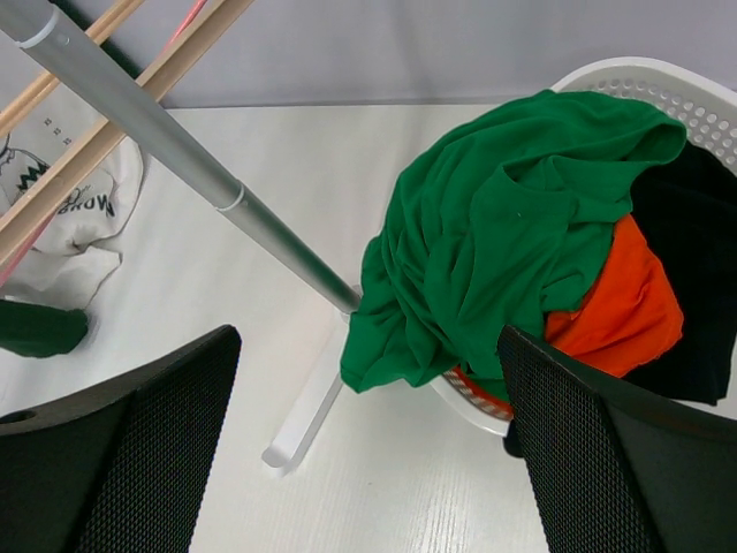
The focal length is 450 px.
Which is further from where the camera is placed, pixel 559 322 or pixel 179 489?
pixel 559 322

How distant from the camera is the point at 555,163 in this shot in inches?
12.87

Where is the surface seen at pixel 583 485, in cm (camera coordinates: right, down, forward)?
(4.3, 4.2, 9.2)

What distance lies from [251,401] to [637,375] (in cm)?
38.2

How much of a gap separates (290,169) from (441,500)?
447mm

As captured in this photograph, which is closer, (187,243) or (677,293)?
(677,293)

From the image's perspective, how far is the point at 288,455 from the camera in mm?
450

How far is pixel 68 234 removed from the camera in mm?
629

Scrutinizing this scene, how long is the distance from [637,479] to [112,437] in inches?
3.52

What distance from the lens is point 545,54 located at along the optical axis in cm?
49.5

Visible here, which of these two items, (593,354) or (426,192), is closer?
(593,354)

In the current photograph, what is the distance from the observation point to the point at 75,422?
71 mm

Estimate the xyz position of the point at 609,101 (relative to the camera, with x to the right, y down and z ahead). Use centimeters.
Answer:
(20.4, -15.4, 38.6)

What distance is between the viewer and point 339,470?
0.450 metres

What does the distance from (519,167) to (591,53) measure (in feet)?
0.855

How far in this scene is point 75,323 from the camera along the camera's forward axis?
599 millimetres

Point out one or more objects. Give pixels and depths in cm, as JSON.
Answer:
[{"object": "white basket", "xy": [668, 86], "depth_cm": 42.2}]

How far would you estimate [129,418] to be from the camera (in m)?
0.084
